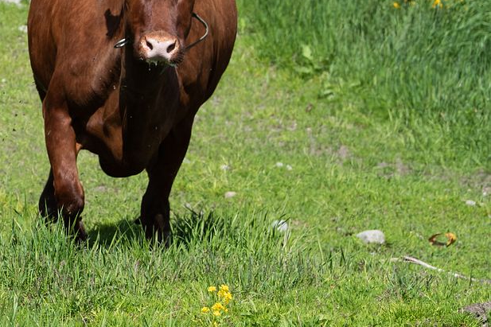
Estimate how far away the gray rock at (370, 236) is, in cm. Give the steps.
Edges: (356, 237), (385, 237)
Actual size ≈ 15.5 cm
Apparent size = 385 − 356 = 29 px
Focal length ≈ 2520 px
Distance from the camera = focal length × actual size / apparent size = 2520 × 15.5 / 29 = 1346.9 cm
